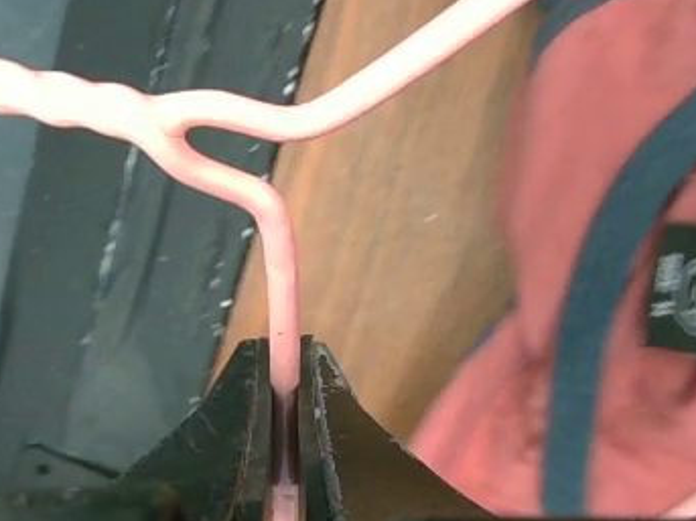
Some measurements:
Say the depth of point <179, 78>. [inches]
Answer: Roughly 13 inches from the viewpoint.
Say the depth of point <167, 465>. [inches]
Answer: Roughly 3 inches from the viewpoint.
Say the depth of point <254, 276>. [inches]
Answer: Roughly 14 inches from the viewpoint.
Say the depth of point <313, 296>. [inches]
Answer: Roughly 14 inches from the viewpoint.
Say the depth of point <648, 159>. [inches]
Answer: Roughly 10 inches from the viewpoint.
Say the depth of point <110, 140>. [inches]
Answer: Roughly 14 inches from the viewpoint.
